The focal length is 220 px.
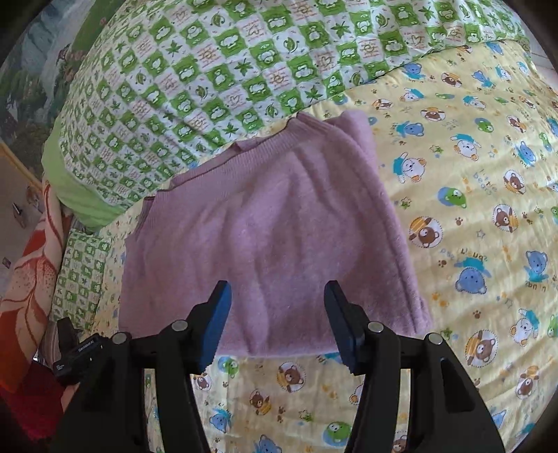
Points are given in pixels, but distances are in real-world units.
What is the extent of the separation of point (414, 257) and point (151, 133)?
18.19 inches

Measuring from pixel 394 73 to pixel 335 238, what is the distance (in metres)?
0.28

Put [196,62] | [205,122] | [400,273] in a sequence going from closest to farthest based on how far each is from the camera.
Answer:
[400,273] → [196,62] → [205,122]

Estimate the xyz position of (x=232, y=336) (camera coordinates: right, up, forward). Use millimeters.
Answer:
(-43, -106, 190)

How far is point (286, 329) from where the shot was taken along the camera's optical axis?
6.69 inches

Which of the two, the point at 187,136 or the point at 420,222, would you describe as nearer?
the point at 420,222

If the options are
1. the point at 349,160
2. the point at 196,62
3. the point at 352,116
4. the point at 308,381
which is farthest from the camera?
the point at 196,62

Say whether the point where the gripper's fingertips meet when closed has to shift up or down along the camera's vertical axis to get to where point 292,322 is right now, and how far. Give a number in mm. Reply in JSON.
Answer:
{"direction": "down", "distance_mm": 42}

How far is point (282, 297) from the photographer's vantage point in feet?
0.59

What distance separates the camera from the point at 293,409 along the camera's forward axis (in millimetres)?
142

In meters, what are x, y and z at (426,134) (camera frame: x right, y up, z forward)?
(0.165, 0.104, 0.176)

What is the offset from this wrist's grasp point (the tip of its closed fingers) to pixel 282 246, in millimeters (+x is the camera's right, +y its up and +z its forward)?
(4, 21, 64)

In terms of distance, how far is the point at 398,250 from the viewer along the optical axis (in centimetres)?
13.2

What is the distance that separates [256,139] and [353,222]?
219 mm

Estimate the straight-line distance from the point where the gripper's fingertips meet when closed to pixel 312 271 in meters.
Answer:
0.05

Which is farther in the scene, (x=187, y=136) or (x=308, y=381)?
(x=187, y=136)

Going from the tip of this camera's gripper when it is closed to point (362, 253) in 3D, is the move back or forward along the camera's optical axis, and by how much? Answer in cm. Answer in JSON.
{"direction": "forward", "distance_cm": 2.3}

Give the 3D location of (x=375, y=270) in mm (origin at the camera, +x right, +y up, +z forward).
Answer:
(71, -29, 140)

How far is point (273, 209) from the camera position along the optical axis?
213mm

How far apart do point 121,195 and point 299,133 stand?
0.52m

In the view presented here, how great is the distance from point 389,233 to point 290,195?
10.3 centimetres

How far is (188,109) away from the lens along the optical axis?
309 millimetres

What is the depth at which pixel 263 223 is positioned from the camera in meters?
0.21

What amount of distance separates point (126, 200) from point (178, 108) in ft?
1.15

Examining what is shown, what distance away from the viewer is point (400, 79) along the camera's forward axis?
0.711 ft

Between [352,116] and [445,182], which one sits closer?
[445,182]

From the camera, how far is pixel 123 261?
1.447ft
